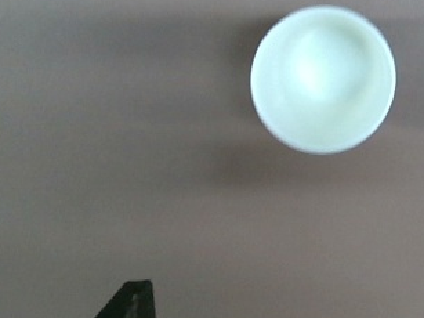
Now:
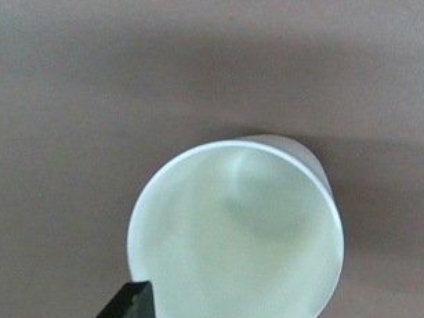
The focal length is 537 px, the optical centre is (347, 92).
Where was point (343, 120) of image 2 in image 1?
[379, 6]
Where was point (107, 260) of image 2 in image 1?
[215, 131]
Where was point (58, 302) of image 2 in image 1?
[183, 165]
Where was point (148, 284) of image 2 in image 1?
on the gripper
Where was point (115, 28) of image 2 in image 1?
out of view
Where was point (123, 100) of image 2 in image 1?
[214, 9]
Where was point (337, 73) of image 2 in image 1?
out of view
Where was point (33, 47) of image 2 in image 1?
out of view
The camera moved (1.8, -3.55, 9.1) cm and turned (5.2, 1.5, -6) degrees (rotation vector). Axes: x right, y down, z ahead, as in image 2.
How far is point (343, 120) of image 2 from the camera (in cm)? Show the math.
In image 1: (379, 6)
Lens distortion: small
Corrected for the turn = (379, 6) rotated by (-5.2, -1.5, 6) degrees = (371, 58)
Disparity in y = 58 - 120 = -62 px
Pixels from centre = 58 - 92 = -34 px
Depth = (focal length * move down - pixels from centre * move ahead) / disparity = (537 * (-3.55) - (-34) * 9.1) / (-62) = (-1906.35 - (-309.4)) / (-62) = -1596.95 / (-62) = 25.8 cm
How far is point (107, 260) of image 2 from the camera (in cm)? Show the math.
In image 1: (215, 131)
Lens distortion: small
Corrected for the turn = (215, 131) rotated by (-5.2, -1.5, 6) degrees = (193, 166)
Disparity in y = 166 - 260 = -94 px
Pixels from centre = 166 - 92 = 74 px
Depth = (focal length * move down - pixels from centre * move ahead) / disparity = (537 * (-3.55) - 74 * 9.1) / (-94) = (-1906.35 - 673.4) / (-94) = -2579.75 / (-94) = 27.4 cm
